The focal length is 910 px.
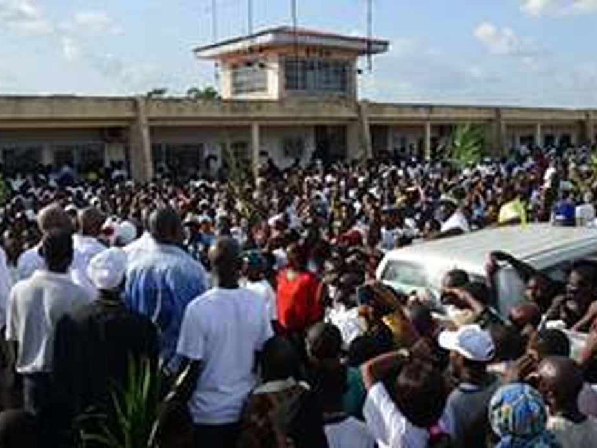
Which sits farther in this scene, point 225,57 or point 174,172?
point 225,57

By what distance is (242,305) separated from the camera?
13.2 ft

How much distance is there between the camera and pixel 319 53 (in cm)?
3952

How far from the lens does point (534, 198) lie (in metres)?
14.3

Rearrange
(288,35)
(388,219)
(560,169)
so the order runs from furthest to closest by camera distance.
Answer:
(288,35) > (560,169) > (388,219)

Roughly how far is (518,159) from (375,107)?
728cm

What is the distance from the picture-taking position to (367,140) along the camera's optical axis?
31.7 meters

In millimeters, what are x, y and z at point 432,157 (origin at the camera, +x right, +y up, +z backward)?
(4387, 2184, -29791)

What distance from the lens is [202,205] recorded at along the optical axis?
13.0m

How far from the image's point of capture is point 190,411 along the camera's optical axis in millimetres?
3997

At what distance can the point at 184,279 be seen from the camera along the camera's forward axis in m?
4.37

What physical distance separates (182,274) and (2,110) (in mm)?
16959

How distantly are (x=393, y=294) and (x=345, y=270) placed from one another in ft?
5.03

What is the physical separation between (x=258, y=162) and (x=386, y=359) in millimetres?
23492

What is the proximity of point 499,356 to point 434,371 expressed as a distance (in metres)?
0.72

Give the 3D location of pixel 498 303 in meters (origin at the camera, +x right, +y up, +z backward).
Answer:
(1.26, -0.50, -5.77)

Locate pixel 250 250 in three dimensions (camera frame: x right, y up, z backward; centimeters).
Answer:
(-46, -25, -869)

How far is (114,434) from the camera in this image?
3910 mm

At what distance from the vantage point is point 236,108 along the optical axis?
2633 cm

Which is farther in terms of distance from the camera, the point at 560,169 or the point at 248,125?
the point at 248,125

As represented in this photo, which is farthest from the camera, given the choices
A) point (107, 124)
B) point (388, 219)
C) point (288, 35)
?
point (288, 35)

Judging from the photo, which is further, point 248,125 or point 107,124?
point 248,125

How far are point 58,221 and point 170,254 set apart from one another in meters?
1.08
